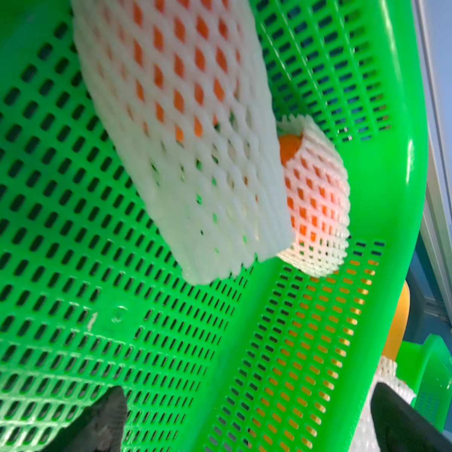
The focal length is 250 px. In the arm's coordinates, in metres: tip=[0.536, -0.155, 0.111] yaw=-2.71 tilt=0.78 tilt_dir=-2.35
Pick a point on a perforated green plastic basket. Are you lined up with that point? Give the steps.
Perforated green plastic basket: at (46, 305)
Spot straight below the gripper: (151, 299)
Error right in the picture ≈ -0.052 m
Error up in the picture ≈ 0.013 m, ignoring height (the point only appears below the landing spot because of the viewpoint)
Picture right, in the arm's axes = (cos(yaw), sin(yaw)) = (cos(-2.71), sin(-2.71)) = (-0.908, -0.418)
Picture up, in the arm's axes = (-sin(yaw), cos(yaw)) = (0.418, -0.908)
Move = error right · picture right + error up · picture up = -0.052 · (-0.908, -0.418) + 0.013 · (0.418, -0.908) = (0.053, 0.010) m
Goal = tip + move = (0.536, -0.155) + (0.053, 0.010) = (0.589, -0.145) m
Length of the move = √(0.053² + 0.010²) = 0.054 m
Lined up (within 0.02 m)? 0.054 ≥ 0.02, so no
